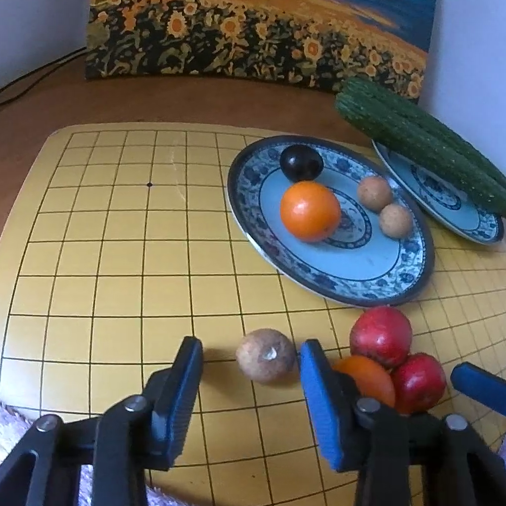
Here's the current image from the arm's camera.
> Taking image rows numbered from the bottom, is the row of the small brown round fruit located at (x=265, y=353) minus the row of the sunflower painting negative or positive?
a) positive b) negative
b
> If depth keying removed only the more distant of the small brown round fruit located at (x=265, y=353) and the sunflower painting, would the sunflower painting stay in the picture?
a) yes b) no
b
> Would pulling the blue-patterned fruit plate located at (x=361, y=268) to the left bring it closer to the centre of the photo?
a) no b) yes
b
